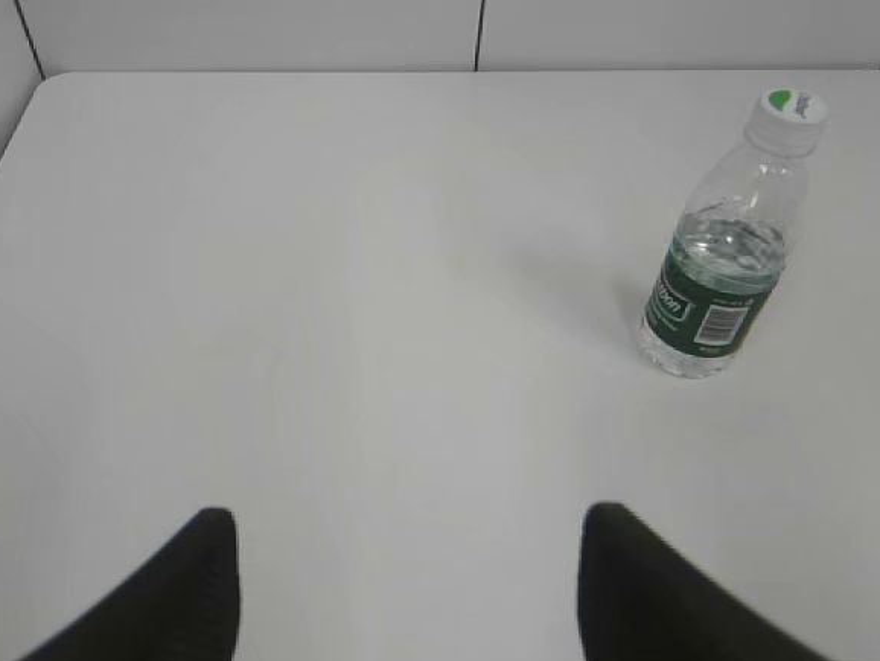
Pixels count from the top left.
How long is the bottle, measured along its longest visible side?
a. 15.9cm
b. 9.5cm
a.
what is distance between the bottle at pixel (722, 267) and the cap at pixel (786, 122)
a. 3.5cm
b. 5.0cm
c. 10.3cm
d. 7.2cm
d.
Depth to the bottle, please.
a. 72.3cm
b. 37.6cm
b.
